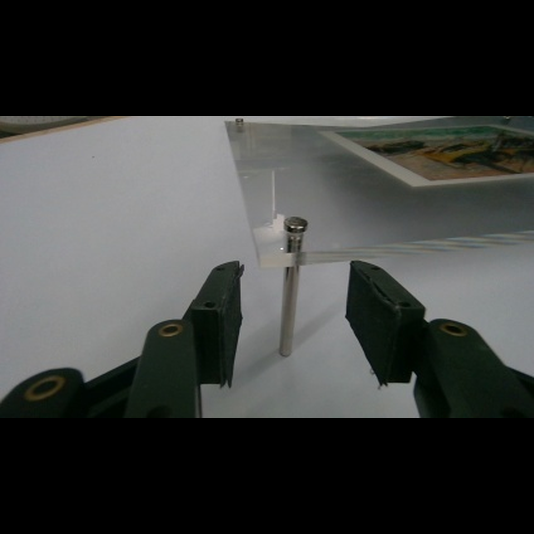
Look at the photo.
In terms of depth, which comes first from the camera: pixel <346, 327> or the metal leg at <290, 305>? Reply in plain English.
That would be the metal leg at <290, 305>.
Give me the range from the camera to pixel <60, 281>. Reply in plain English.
I'd estimate 15.4 cm.
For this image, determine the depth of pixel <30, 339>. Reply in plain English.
Depth: 13.2 cm.
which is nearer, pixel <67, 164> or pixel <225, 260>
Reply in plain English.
Pixel <225, 260>, I think.
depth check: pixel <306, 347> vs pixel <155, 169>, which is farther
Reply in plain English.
Pixel <155, 169> is further.
